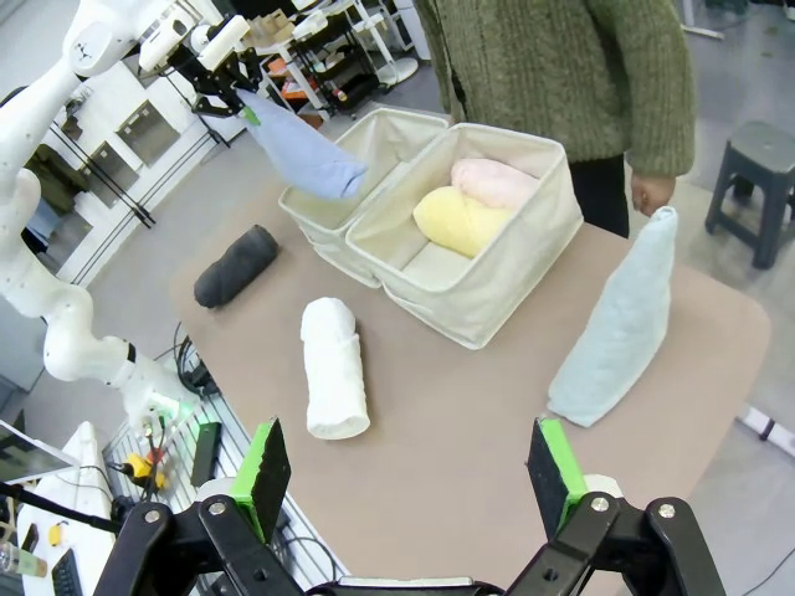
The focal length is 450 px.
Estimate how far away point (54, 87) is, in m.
0.478
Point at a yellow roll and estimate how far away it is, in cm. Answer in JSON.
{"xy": [456, 222], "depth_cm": 67.0}
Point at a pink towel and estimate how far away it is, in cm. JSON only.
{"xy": [490, 180], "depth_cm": 67.3}
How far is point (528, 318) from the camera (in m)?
0.606
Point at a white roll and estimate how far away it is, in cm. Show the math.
Pixel: (332, 350)
Opposite edges: (306, 370), (362, 367)
Span in pixels = √((362 − 306)² + (370 − 367)²) = 56 px
Physical span ≈ 7.9 cm
Depth = focal length × physical span / span in pixels = 450 × 7.9 / 56 = 63.5 cm
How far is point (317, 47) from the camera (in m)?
2.767
